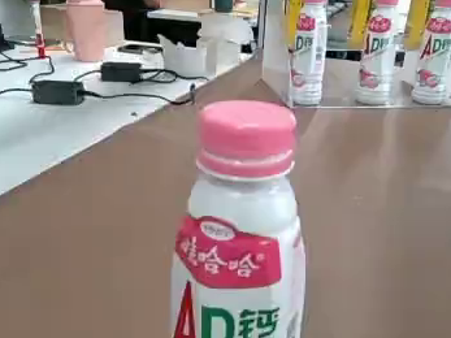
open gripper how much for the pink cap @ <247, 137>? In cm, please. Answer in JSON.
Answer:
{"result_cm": 3.8}
